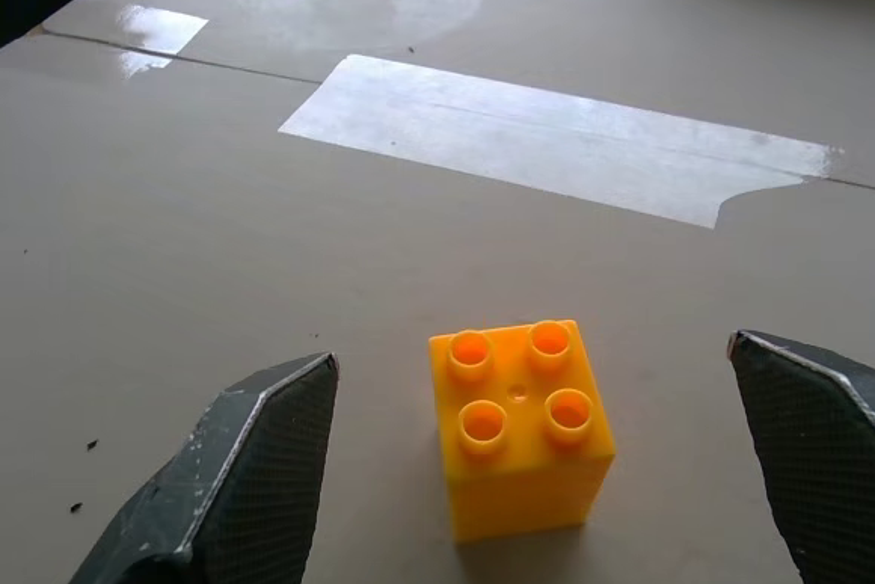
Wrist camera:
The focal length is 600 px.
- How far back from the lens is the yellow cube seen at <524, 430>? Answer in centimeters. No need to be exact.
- 11 centimeters
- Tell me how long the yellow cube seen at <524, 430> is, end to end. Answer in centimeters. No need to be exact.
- 5 centimeters
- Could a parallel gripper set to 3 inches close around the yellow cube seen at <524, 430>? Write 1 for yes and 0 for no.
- 1
